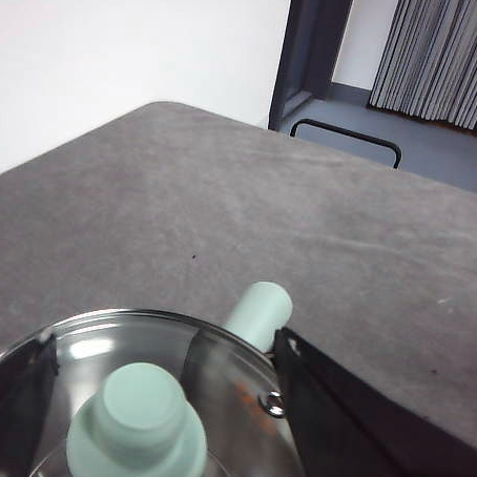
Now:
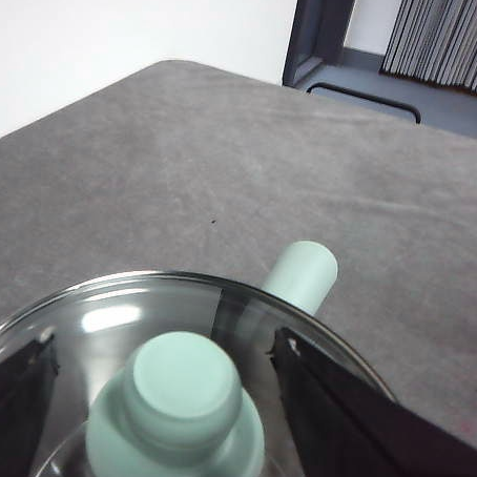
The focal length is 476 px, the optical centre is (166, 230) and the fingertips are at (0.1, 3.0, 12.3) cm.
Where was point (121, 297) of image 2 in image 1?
[102, 331]
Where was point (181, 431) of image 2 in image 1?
[137, 439]
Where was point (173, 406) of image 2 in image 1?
[133, 420]
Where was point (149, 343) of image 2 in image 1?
[116, 371]
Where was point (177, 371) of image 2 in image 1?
[137, 393]
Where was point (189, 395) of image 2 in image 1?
[145, 411]
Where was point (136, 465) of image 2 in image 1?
[104, 467]
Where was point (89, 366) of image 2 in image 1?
[73, 389]
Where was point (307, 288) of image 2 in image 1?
[263, 323]
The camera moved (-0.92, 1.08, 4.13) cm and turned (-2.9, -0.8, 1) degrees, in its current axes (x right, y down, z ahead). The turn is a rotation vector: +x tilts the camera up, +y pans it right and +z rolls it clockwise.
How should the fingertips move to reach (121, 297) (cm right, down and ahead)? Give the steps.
Same point in image 1: (102, 331)
Lens distortion: small, but the shift is too small to rely on once the turn is undone
Depth ≈ 20.5 cm
Right of the camera = (x - centre x) · depth / focal length = (121 - 166) · 20.5 / 476 = -1.9 cm
Down from the camera = (y - centre y) · depth / focal length = (297 - 230) · 20.5 / 476 = 2.9 cm
Offset = (right, down, depth) - fingertips = (-1.9, 2.9, 20.5) - (0.1, 3.0, 12.3) = (-2.0, -0.1, 8.2) cm
Between the fingers? no
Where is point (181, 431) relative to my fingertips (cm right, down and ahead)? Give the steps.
Same point in image 1: (137, 439)
Lens distortion: small
With the camera's turn undone = (137, 439) rotated by (2.9, 0.8, -1) degrees = (148, 411)
Parallax in x = 148 - 181 = -33 px
Pixels from centre = 148 - 166 = -18 px
Depth = (focal length · move right - pixels from centre · move ahead) / parallax = (476 · (-0.92) - (-18) · 4.13) / (-33) = (-437.92 - (-74.34)) / (-33) = -363.58 / (-33) = 11.0 cm
Right of the camera = (x - centre x) · depth / focal length = (181 - 166) · 11.0 / 476 = 0.3 cm
Down from the camera = (y - centre y) · depth / focal length = (431 - 230) · 11.0 / 476 = 4.6 cm
Offset = (right, down, depth) - fingertips = (0.3, 4.6, 11.0) - (0.1, 3.0, 12.3) = (0.2, 1.6, -1.3) cm
Between the fingers? maybe
